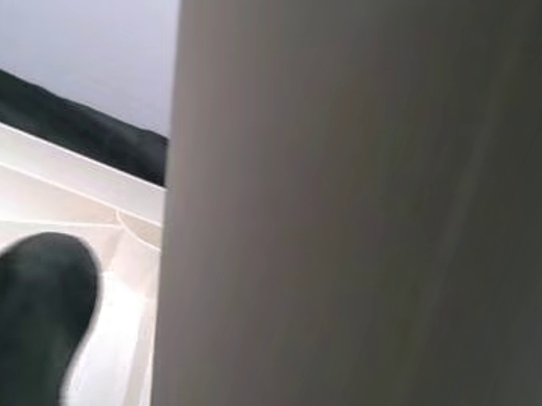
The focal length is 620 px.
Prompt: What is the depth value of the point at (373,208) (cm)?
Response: 5.6 centimetres.

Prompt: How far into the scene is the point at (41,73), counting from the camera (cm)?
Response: 60.0 centimetres.

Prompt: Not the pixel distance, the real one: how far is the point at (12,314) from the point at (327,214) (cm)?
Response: 3.7 centimetres.

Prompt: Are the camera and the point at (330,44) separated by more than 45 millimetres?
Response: Yes.

